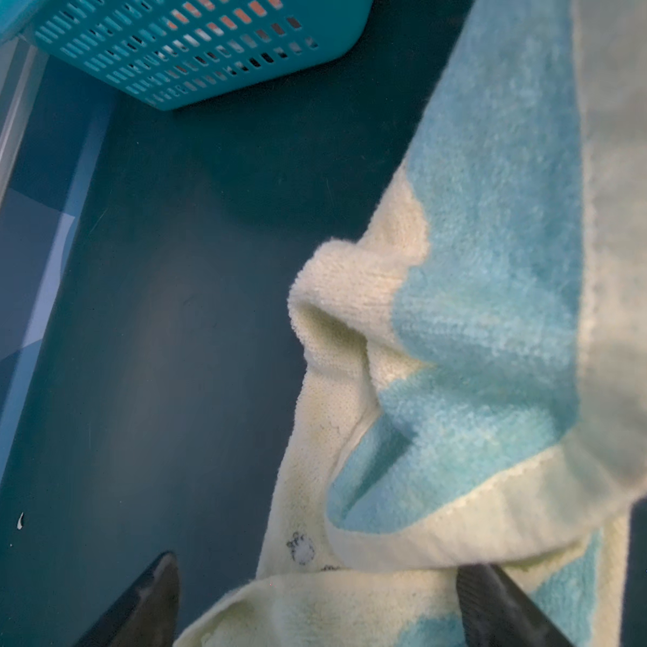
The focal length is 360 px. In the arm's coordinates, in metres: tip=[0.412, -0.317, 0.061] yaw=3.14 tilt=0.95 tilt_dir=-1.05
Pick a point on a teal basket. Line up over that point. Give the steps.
Teal basket: pixel (178, 52)
Spot straight below the gripper: (390, 528)
Gap right in the image ~ -0.084 m
Gap up in the image ~ 0.227 m
Image right, in the arm's axes = (cos(yaw), sin(yaw)) = (cos(3.14), sin(3.14)) = (-1.000, 0.002)
Image up, in the arm's axes = (-sin(yaw), cos(yaw)) = (-0.002, -1.000)
Move = gap right * image right + gap up * image up = -0.084 * (-1.000, 0.002) + 0.227 * (-0.002, -1.000) = (0.084, -0.227) m
Target = tip + move = (0.412, -0.317) + (0.084, -0.227) = (0.496, -0.544) m
Distance to move = sqrt(0.084**2 + (-0.227)**2) = 0.242 m
Already lined up (within 0.02 m)? 0.242 >= 0.02, so no
